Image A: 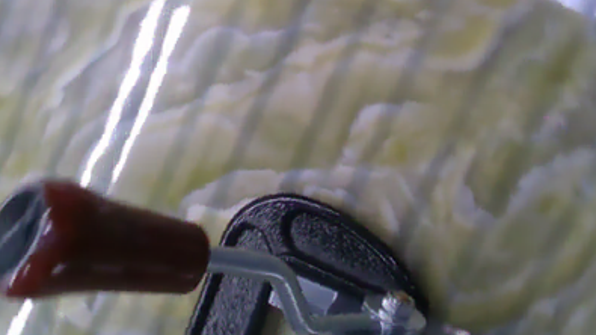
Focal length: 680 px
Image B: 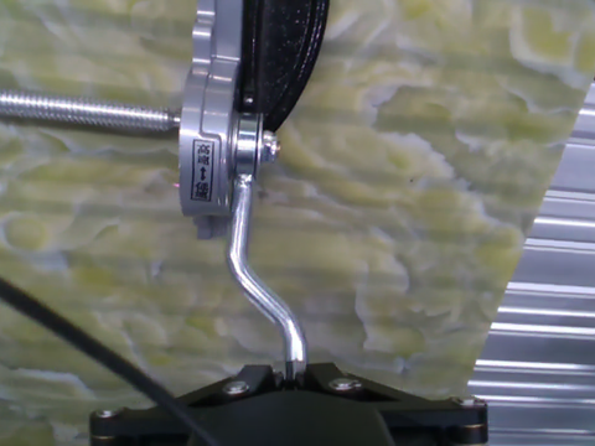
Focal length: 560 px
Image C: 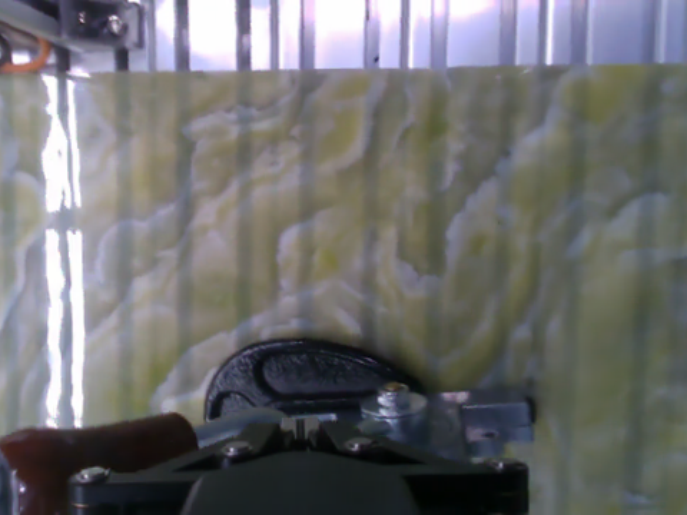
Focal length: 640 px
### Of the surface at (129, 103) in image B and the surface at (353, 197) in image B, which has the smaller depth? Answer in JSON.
{"answer": "surface at (129, 103) in image B"}

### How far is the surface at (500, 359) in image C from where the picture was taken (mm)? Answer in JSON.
{"answer_mm": 401}

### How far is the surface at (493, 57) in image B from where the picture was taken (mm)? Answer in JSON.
{"answer_mm": 319}

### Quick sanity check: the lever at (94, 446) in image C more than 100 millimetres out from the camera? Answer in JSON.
{"answer": true}

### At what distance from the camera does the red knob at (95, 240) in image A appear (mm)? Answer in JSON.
{"answer_mm": 232}

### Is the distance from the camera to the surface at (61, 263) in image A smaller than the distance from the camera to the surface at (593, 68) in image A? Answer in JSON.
{"answer": true}

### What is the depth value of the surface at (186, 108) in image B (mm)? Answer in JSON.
{"answer_mm": 243}

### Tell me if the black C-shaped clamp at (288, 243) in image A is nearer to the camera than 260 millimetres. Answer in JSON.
{"answer": false}

